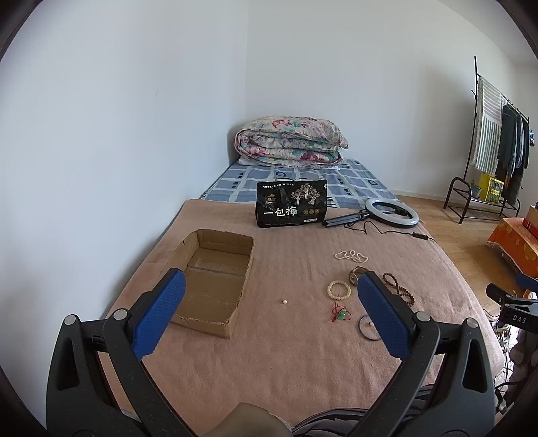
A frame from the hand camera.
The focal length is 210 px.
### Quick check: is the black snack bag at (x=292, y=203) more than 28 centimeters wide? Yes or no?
No

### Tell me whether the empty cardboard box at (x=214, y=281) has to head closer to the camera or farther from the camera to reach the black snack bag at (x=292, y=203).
Farther

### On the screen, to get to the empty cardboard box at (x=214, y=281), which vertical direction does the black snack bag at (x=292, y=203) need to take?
Down

